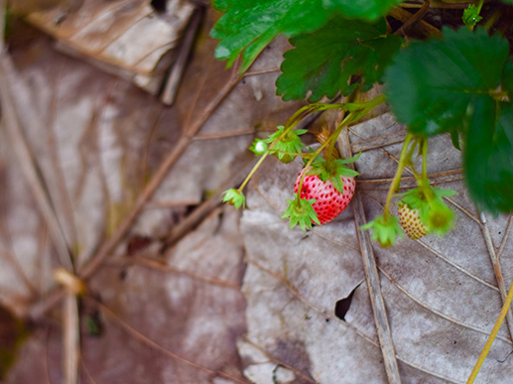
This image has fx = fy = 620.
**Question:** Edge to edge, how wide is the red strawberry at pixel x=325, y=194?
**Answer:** 0.022 meters

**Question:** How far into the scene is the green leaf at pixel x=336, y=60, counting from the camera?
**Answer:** 0.232 meters

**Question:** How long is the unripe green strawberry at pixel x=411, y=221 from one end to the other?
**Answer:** 0.014 meters

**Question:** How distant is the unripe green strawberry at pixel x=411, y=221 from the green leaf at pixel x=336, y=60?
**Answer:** 0.066 meters

